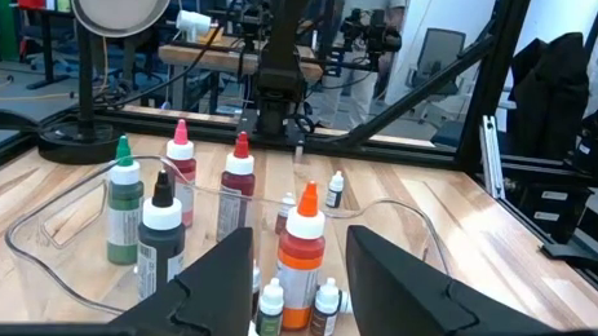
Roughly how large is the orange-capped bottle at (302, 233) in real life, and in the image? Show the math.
Physical span ≈ 12.1 cm
Edges: (291, 330), (309, 182)
Span in the image = √((309 − 291)² + (330 − 182)²) = 149 px
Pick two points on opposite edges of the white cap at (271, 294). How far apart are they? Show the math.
Physical span ≈ 2.5 cm
Edges: (271, 281), (271, 314)
Span in the image = 314 − 281 = 33 px
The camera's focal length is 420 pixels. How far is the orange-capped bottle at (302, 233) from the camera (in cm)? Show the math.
Distance from the camera = focal length × physical span / span in the image = 420 × 12.1 / 149 = 34.1 cm
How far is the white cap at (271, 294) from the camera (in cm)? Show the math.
Distance from the camera = focal length × physical span / span in the image = 420 × 2.5 / 33 = 31.8 cm
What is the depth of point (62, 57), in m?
4.31
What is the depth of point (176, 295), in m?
0.07
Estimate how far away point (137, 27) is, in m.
0.55
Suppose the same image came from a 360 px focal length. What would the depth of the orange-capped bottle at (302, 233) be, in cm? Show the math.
Distance from the camera = focal length × physical span / span in the image = 360 × 12.1 / 149 = 29.2 cm
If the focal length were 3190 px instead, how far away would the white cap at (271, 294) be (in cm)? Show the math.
Distance from the camera = focal length × physical span / span in the image = 3190 × 2.5 / 33 = 241.7 cm
